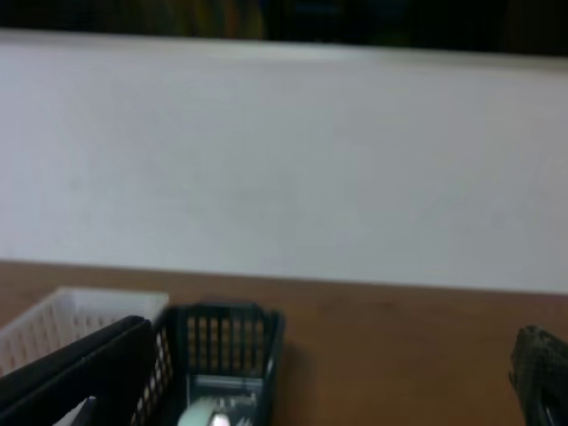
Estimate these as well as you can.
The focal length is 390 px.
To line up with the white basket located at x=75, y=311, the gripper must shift left.
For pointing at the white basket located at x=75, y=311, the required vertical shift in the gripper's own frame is down.
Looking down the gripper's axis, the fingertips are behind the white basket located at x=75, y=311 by 243mm.
